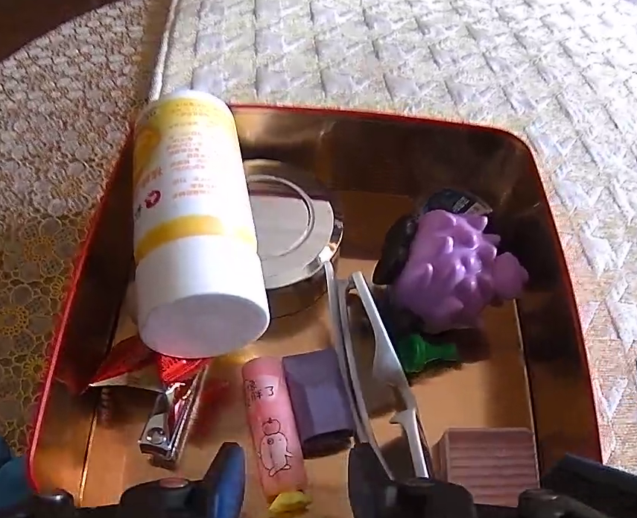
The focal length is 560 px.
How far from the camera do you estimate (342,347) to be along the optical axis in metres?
0.215

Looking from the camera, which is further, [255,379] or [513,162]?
[513,162]

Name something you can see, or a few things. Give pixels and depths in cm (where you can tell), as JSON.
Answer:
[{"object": "red tin box", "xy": [564, 244]}, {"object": "purple spiky toy", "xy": [452, 263], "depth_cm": 21.1}, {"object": "white-and-yellow bottle", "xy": [195, 222], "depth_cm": 18.3}]

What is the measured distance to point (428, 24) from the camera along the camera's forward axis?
430 millimetres

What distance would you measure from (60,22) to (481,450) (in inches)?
62.18

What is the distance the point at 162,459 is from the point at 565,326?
0.164m

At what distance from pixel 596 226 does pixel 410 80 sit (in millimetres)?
161

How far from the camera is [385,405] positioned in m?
0.215

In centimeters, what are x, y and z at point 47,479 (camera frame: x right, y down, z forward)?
(-8.8, 6.9, 15.4)

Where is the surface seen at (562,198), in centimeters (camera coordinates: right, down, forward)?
(14.8, -3.9, 31.6)

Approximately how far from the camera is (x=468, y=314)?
8.58 inches

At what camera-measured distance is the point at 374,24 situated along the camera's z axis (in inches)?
16.48

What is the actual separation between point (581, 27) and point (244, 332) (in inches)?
18.53

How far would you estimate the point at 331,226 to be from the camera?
0.245m

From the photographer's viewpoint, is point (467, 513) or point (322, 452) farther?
point (322, 452)

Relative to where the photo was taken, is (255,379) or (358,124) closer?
(255,379)

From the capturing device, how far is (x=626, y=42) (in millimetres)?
464

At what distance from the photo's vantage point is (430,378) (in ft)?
0.777
